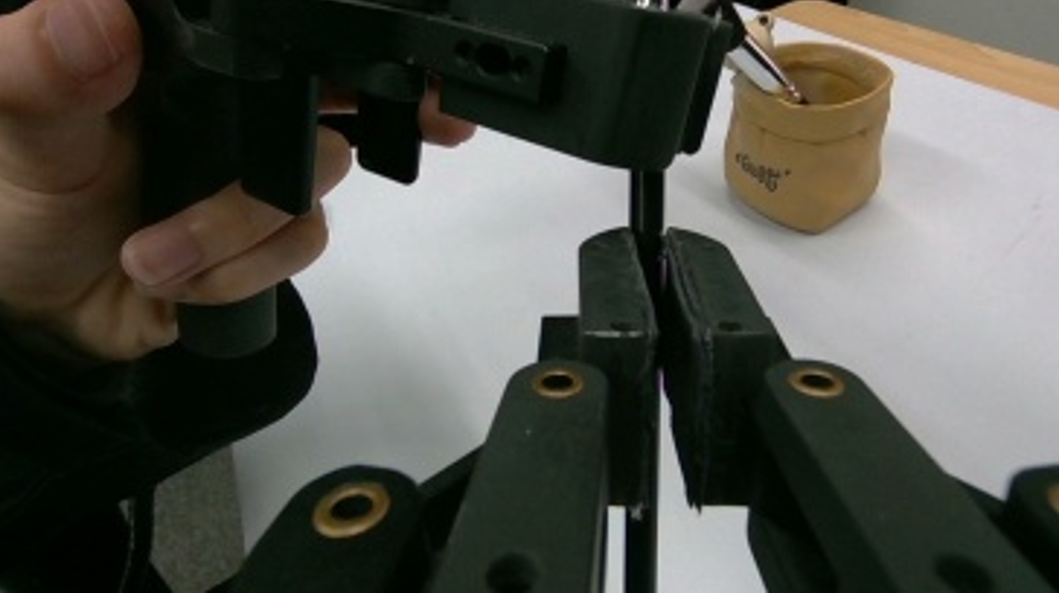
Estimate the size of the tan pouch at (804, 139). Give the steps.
Real size ~ 10.5 cm
Opposite edges: (792, 228), (819, 41)
Apparent size = sqrt((819 - 792)**2 + (228 - 41)**2) = 189 px
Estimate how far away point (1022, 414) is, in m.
0.24
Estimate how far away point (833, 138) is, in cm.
30.4
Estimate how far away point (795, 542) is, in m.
0.06
